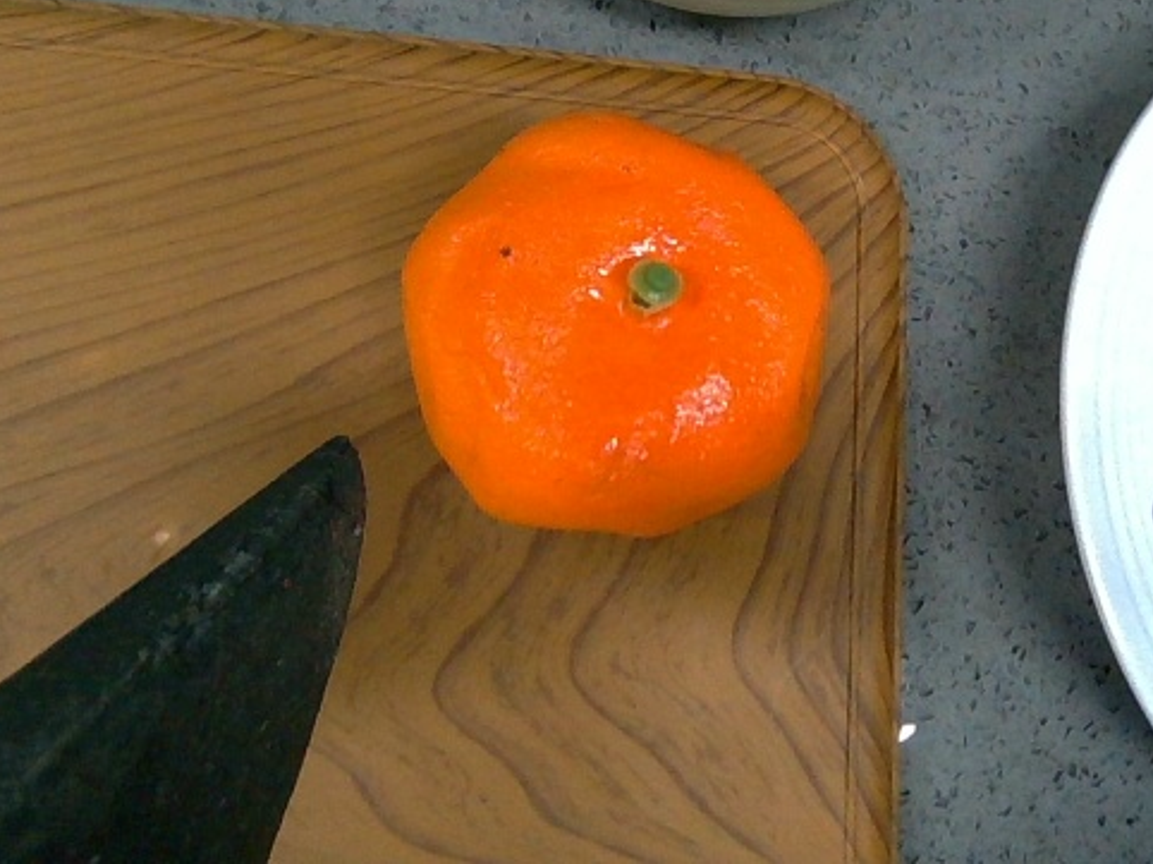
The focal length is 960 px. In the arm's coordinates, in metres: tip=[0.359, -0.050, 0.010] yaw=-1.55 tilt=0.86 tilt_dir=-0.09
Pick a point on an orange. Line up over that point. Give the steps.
Orange: pixel (615, 326)
Going straight down, the gripper lands at: (683, 525)
Error right in the picture ≈ -0.012 m
Error up in the picture ≈ 0.026 m
Picture right, in the arm's axes = (cos(yaw), sin(yaw)) = (cos(-1.55), sin(-1.55)) = (0.021, -1.000)
Picture up, in the arm's axes = (-sin(yaw), cos(yaw)) = (1.000, 0.021)
Move = error right × picture right + error up × picture up = -0.012 × (0.021, -1.000) + 0.026 × (1.000, 0.021) = (0.026, 0.013) m
Target = tip + move = (0.359, -0.050) + (0.026, 0.013) = (0.385, -0.037) m
Distance to move = √(0.026² + 0.013²) = 0.029 m
Lined up already (within 0.02 m)? 0.029 ≥ 0.02, so no
